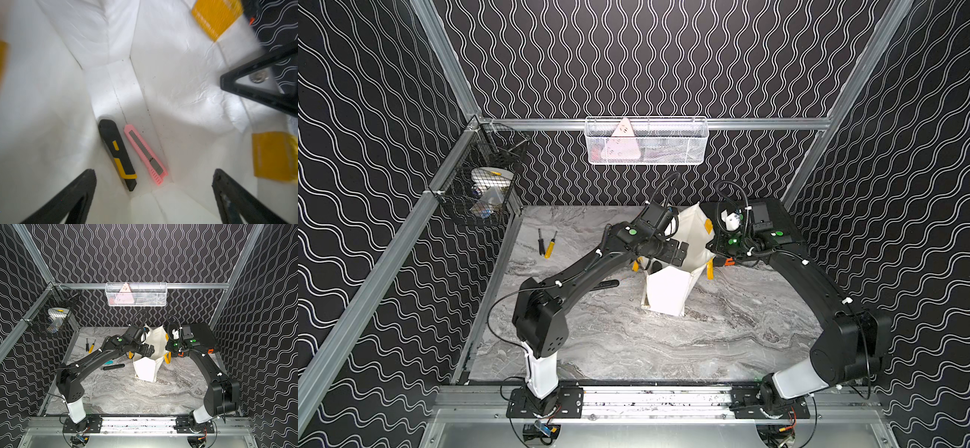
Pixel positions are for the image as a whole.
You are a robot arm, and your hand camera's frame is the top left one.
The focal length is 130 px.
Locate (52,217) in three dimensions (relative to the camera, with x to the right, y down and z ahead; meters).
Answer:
(-0.046, 0.047, 0.064)

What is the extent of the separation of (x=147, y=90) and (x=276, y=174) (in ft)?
0.772

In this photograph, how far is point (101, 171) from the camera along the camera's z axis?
0.228m

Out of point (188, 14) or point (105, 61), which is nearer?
point (188, 14)

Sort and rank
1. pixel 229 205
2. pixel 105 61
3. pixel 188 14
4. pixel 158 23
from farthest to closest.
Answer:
1. pixel 105 61
2. pixel 158 23
3. pixel 188 14
4. pixel 229 205

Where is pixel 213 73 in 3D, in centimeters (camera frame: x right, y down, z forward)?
(7.8, -4.4, 14.4)

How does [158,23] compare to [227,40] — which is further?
[158,23]

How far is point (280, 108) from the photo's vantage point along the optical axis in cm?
10.4

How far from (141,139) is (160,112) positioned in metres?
0.077

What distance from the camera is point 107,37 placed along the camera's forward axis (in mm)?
212

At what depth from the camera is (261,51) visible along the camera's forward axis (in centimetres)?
10.8

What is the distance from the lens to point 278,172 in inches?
4.18

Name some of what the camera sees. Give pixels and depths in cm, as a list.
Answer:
- black-and-yellow cutter (118, 151): 26.9 cm
- white fabric pouch (171, 58): 18.8 cm
- slim pink plastic art knife (145, 155): 28.8 cm

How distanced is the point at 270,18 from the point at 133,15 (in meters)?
0.480

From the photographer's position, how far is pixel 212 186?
0.099 meters

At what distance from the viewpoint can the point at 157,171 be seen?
0.929 ft

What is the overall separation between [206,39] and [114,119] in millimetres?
235

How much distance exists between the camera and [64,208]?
7.1 cm
